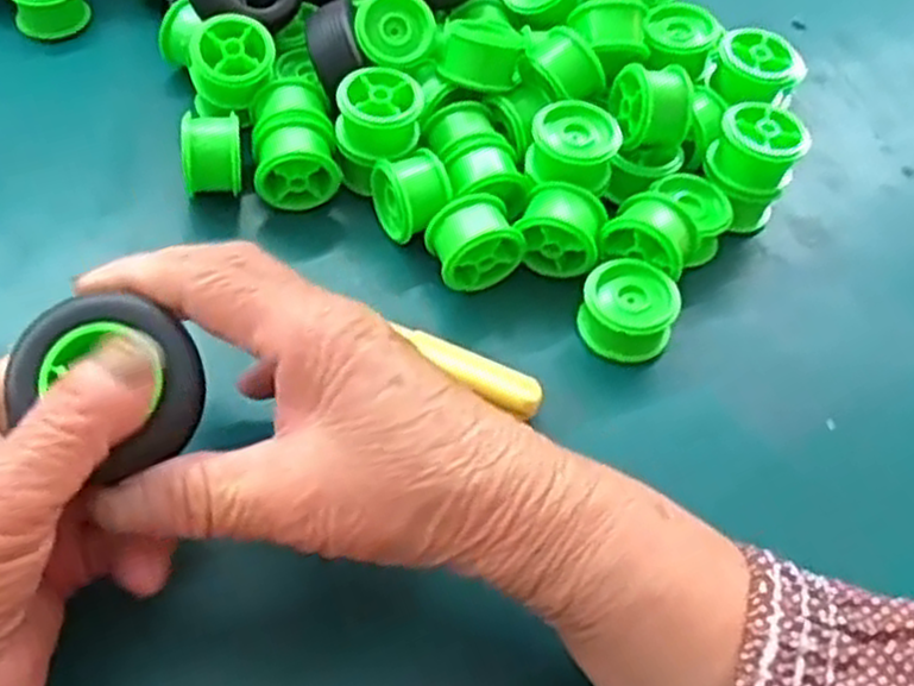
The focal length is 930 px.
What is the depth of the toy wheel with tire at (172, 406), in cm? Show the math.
Opposite edges: (3, 390), (206, 390)
Actual size ≈ 5.4 cm
Apparent size = 206 − 3 = 203 px
Distance = focal length × actual size ÷ apparent size = 930 × 5.4 ÷ 203 = 24.7 cm
